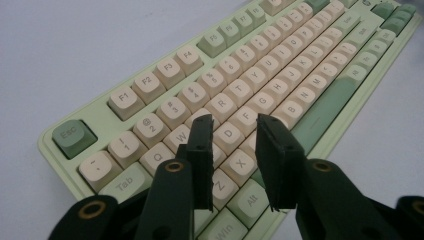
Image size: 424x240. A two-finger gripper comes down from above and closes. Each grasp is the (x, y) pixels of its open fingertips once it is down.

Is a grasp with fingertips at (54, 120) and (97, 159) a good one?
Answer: No

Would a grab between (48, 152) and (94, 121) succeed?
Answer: Yes

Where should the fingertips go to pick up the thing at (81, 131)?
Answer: [[44, 164], [102, 116]]

